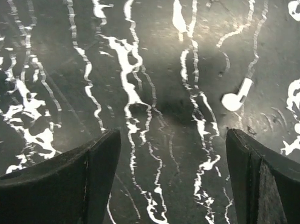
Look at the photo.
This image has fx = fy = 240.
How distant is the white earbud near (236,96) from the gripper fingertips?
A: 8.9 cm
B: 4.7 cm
A

